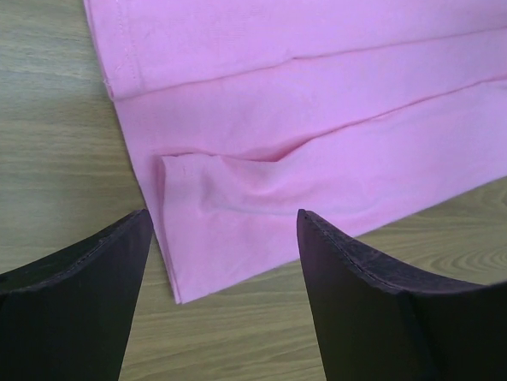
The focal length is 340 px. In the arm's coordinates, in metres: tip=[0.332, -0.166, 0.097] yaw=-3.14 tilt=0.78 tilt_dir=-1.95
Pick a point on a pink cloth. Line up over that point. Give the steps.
Pink cloth: at (338, 93)
Going straight down, the gripper lands at: (184, 183)
Offset right in the image ≈ 0.118 m
Offset up in the image ≈ 0.062 m
Image right, in the arm's axes = (cos(yaw), sin(yaw)) = (cos(-3.14), sin(-3.14)) = (-1.000, -0.002)
Image up, in the arm's axes = (-sin(yaw), cos(yaw)) = (0.002, -1.000)
Move = offset right * image right + offset up * image up = 0.118 * (-1.000, -0.002) + 0.062 * (0.002, -1.000) = (-0.118, -0.062) m
Target = tip + move = (0.332, -0.166) + (-0.118, -0.062) = (0.214, -0.228) m
Distance to move = sqrt((-0.118)^2 + (-0.062)^2) = 0.133 m
Lined up before moving (within 0.02 m)? 0.133 >= 0.02, so no
